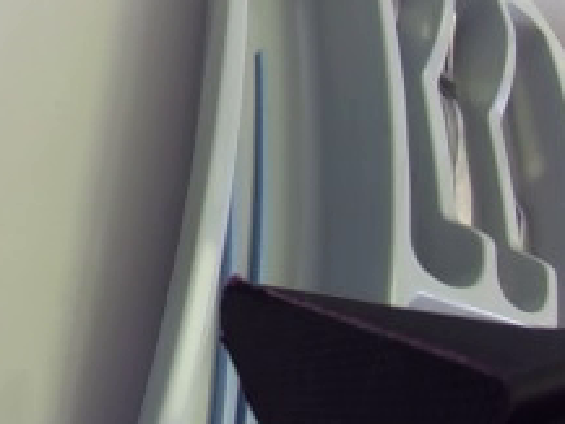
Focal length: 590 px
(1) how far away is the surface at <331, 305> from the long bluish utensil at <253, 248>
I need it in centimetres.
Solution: ~15.6 centimetres
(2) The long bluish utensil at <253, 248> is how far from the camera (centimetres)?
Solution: ~24.6 centimetres
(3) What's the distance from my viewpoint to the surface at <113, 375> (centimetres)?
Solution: ~19.3 centimetres
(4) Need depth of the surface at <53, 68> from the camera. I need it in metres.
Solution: ~0.219 metres
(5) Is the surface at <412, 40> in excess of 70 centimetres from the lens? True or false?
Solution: false
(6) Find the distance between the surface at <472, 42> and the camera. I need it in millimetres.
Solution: ~389 millimetres
